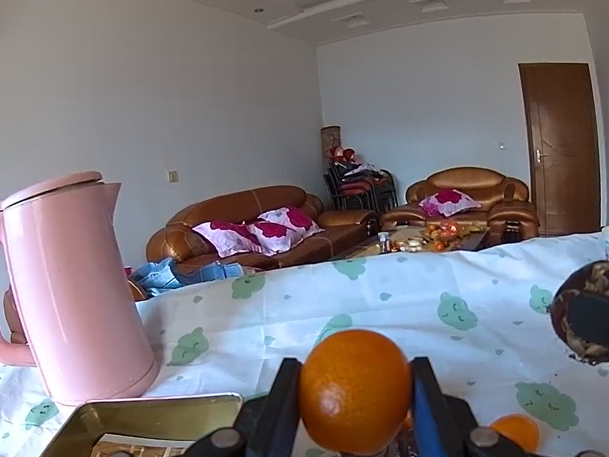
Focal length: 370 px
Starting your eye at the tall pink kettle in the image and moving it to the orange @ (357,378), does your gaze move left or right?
right
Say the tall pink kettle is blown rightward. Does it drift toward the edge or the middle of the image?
the middle
